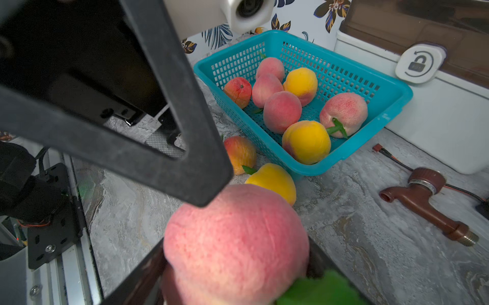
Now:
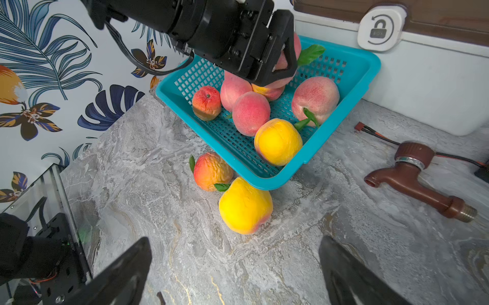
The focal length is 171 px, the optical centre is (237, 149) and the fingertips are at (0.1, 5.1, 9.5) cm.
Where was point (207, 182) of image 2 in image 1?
[234, 162]
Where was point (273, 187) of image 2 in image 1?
[311, 173]
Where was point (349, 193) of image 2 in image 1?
[364, 203]
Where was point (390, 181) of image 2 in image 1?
[404, 198]
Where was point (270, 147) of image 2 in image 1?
[303, 143]
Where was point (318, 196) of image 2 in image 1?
[335, 200]
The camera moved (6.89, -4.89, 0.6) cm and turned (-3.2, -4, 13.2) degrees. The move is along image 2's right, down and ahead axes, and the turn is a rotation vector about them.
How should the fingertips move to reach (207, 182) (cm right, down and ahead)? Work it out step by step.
Match in image 1: (234, 162)
Lens distortion: small
Without the rotation = (234, 162) rotated by (3.2, 4, -13.2) degrees = (248, 151)
Parallax in x = 248 − 207 = 41 px
Pixels from centre = 248 − 237 = 11 px
Depth = (focal length × move right − pixels from centre × move ahead) ÷ parallax = (171 × 6.89 − 11 × 0.6) ÷ 41 = (1178.19 − 6.6) ÷ 41 = 1171.59 ÷ 41 = 28.6 cm
Right of the camera ≈ -4.9 cm
Down from the camera ≈ 5.2 cm
From the fingertips = (right, down, depth) − fingertips = (-4.9, 5.2, 28.6) − (0.1, 5.1, 9.5) = (-5.0, 0.1, 19.1) cm
Between the fingers? no
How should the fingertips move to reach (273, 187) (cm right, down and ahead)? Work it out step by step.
Match in image 1: (311, 173)
Lens distortion: small
Without the rotation = (311, 173) rotated by (3.2, 4, -13.2) degrees = (328, 145)
Parallax in x = 328 − 273 = 55 px
Pixels from centre = 328 − 237 = 91 px
Depth = (focal length × move right − pixels from centre × move ahead) ÷ parallax = (171 × 6.89 − 91 × 0.6) ÷ 55 = (1178.19 − 54.6) ÷ 55 = 1123.59 ÷ 55 = 20.4 cm
Right of the camera ≈ 4.4 cm
Down from the camera ≈ 4.3 cm
From the fingertips = (right, down, depth) − fingertips = (4.4, 4.3, 20.4) − (0.1, 5.1, 9.5) = (4.3, -0.8, 10.9) cm
Between the fingers? no
